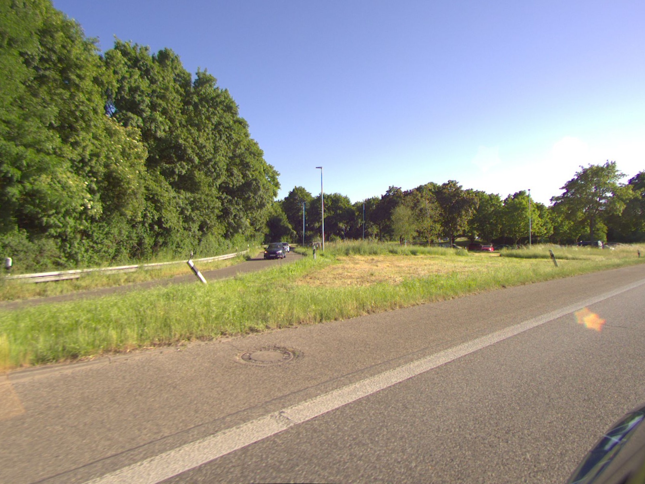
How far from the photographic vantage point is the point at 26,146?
47.9ft

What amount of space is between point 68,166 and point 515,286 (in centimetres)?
1732

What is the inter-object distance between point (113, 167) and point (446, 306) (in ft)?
49.7

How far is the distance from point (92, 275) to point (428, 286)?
12.6 meters

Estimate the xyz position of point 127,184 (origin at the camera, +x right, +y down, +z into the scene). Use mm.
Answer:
(-8815, -2469, 17439)

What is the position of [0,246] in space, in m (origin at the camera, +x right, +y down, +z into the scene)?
(-11.86, 0.16, 13.94)

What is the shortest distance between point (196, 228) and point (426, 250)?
73.7 ft

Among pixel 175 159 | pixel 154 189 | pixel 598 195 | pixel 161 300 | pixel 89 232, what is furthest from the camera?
pixel 598 195

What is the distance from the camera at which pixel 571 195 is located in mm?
69073

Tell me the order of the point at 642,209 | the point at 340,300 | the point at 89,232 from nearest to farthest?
the point at 340,300
the point at 89,232
the point at 642,209

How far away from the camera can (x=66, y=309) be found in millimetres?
5542

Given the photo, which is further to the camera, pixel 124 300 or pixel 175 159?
pixel 175 159

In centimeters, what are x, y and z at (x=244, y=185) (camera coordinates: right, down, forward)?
(-815, -563, 4112)

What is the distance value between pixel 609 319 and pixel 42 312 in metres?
9.86

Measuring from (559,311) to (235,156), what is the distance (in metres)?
36.3

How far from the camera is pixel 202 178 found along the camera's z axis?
32465 mm

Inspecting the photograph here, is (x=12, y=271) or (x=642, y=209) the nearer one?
(x=12, y=271)

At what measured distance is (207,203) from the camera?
27.6 metres

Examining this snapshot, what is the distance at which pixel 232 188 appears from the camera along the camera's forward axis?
40247 mm

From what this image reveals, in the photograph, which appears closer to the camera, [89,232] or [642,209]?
[89,232]

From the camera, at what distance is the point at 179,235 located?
26.7 m

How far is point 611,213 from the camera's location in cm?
6513

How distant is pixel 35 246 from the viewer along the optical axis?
49.4 feet
